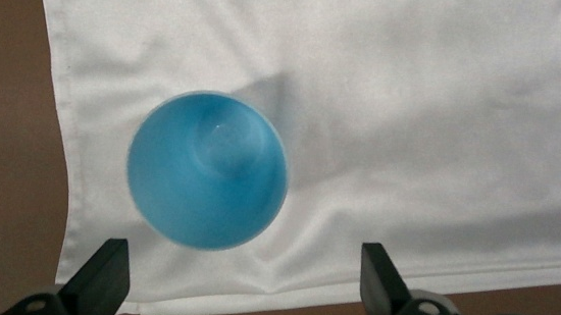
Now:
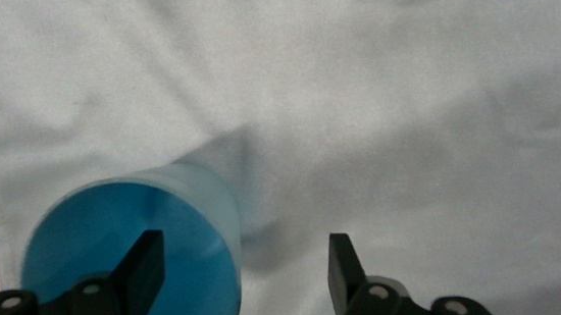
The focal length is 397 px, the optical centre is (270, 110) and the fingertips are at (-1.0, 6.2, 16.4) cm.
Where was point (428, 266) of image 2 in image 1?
[417, 197]
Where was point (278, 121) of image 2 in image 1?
[310, 71]
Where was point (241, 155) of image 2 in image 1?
[277, 96]
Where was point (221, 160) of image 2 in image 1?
[260, 99]
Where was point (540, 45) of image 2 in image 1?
[523, 27]
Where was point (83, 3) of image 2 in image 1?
out of view
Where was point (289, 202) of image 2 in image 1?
[312, 136]
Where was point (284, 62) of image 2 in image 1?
[318, 24]
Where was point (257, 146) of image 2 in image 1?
[291, 89]
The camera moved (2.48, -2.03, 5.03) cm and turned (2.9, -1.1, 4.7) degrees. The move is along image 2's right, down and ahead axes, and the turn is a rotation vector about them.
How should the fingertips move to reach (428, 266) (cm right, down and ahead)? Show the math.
Same point in image 1: (417, 197)
Lens distortion: small
With the camera's turn undone = (417, 197) rotated by (-2.9, 1.1, -4.7) degrees = (435, 206)
Shift in y = 206 − 266 = -60 px
Pixels from centre = 206 − 110 = 96 px
Depth = (focal length × move down − pixels from centre × move ahead) ÷ shift = (397 × (-2.03) − 96 × 5.03) ÷ (-60) = (-805.91 − 482.88) ÷ (-60) = -1288.79 ÷ (-60) = 21.5 cm
Right of the camera ≈ 8.7 cm
Down from the camera ≈ 8.6 cm
From the fingertips = (right, down, depth) − fingertips = (8.7, 8.6, 21.5) − (-1.0, 6.2, 16.4) = (9.7, 2.4, 5.1) cm
Between the fingers? no
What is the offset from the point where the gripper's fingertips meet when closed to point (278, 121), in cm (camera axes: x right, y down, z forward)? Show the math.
Same point in image 1: (310, 71)
Lens distortion: small
With the camera's turn undone = (310, 71) rotated by (-2.9, 1.1, -4.7) degrees = (315, 88)
Shift in x = 315 − 278 = 37 px
Pixels from centre = 315 − 270 = 45 px
Depth = (focal length × move right − pixels from centre × move ahead) ÷ shift = (397 × 2.48 − 45 × 5.03) ÷ 37 = (984.56 − 226.35) ÷ 37 = 758.21 ÷ 37 = 20.5 cm
Right of the camera = (x − centre x) × depth ÷ focal length = (278 − 270) × 20.5 ÷ 397 = 0.4 cm
Down from the camera = (y − centre y) × depth ÷ focal length = (121 − 110) × 20.5 ÷ 397 = 0.6 cm
From the fingertips = (right, down, depth) − fingertips = (0.4, 0.6, 20.5) − (-1.0, 6.2, 16.4) = (1.4, -5.6, 4.1) cm
Between the fingers? no
